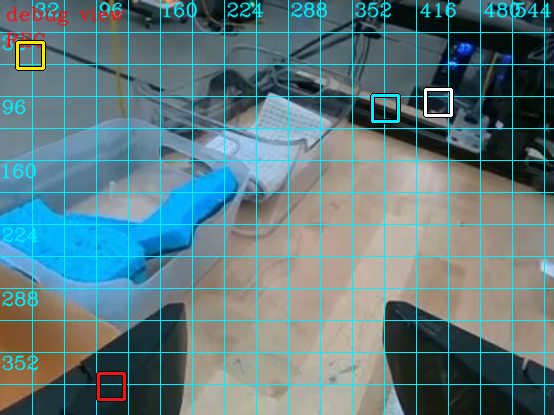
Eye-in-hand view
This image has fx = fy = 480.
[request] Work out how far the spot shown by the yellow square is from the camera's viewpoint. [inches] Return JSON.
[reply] {"result_in": 125.8}
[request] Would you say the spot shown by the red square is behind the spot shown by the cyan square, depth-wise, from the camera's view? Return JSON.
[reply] {"result": false}
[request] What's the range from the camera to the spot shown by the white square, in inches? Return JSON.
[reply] {"result_in": 134.3}
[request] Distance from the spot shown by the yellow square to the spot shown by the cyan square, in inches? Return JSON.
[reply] {"result_in": 124.2}
